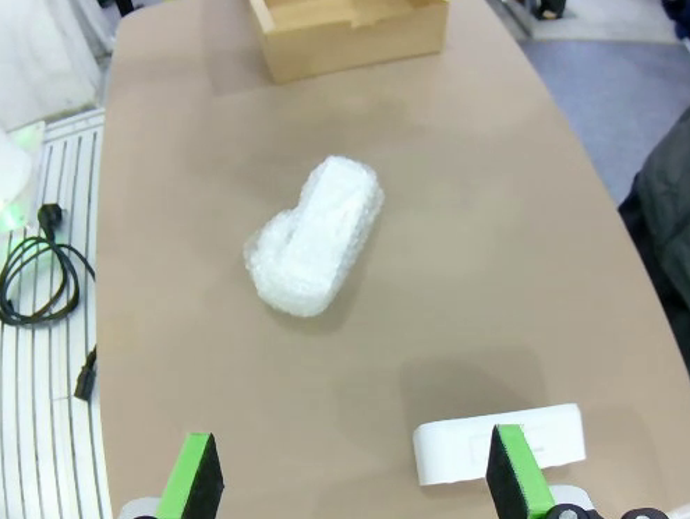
depth from camera for point (662, 278)
Use inches.
26.3
Is point (282, 456) nearer the camera than the bare clock located at (457, 451) is?
no
Find the distance between point (591, 378) and the camera. Use inches.
17.7
